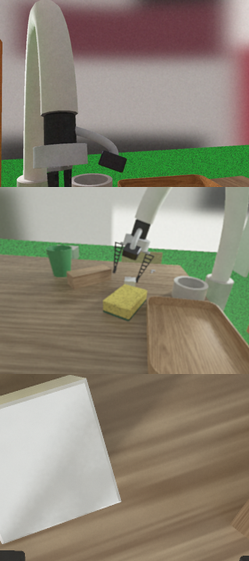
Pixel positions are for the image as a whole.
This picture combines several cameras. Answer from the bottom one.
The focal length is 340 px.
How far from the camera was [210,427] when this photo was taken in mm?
132

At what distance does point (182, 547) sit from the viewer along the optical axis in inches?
5.69

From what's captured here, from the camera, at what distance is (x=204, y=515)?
143mm

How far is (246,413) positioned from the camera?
0.441 ft

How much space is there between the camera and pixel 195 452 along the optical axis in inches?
5.25

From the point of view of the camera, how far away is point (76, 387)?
8.1 centimetres

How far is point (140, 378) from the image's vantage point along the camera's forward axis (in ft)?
0.39
